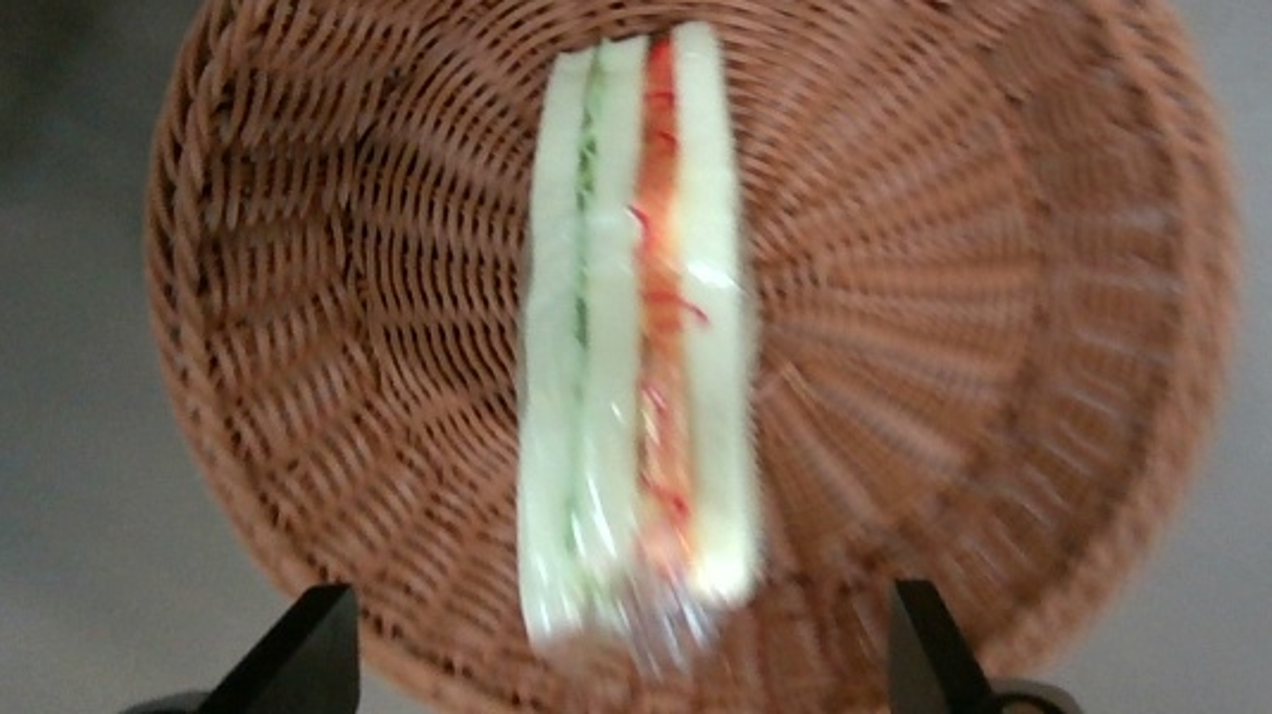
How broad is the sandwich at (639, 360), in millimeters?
54 mm.

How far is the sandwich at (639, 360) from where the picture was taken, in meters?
0.204 m.

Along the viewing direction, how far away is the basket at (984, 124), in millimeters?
275 mm.

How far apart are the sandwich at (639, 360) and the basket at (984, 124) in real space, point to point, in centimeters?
13.2 cm.

